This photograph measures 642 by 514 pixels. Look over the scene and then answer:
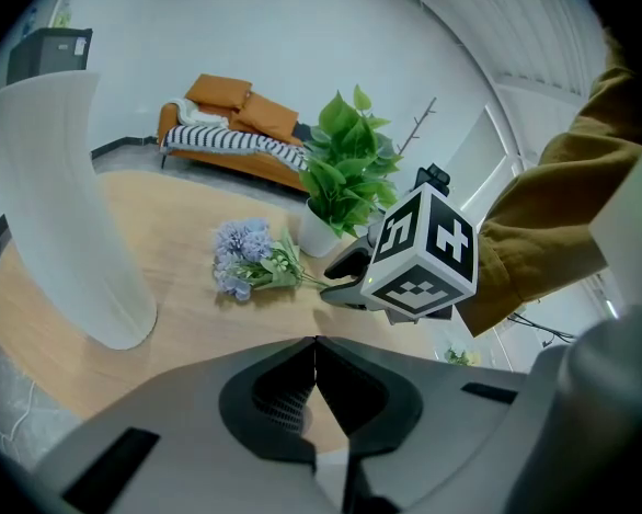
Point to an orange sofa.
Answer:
[240, 126]

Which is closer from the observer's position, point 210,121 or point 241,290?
point 241,290

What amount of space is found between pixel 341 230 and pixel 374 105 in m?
2.074

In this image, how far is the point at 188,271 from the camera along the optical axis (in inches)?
8.37

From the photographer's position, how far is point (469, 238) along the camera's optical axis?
0.107 metres

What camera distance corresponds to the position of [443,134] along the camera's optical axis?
168.1cm

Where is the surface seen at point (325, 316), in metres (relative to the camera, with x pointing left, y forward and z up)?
(-0.009, 0.276, -0.101)

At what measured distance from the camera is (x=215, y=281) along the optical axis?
22.5cm

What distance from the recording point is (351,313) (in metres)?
0.303

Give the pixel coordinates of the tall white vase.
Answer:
(65, 203)

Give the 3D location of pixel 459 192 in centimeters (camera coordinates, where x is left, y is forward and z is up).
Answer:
(-261.8, 251.1, 120.4)

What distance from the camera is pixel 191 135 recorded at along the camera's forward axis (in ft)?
2.863

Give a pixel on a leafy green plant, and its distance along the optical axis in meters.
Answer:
(345,169), 0.253 meters

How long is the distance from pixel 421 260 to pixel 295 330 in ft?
0.665

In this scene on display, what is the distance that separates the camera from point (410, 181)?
7.101 ft

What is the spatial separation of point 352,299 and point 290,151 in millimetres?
1469

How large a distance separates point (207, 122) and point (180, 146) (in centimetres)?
34.9

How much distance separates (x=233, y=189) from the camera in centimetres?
123.2

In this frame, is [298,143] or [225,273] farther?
[298,143]

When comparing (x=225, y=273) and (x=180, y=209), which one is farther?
(x=180, y=209)
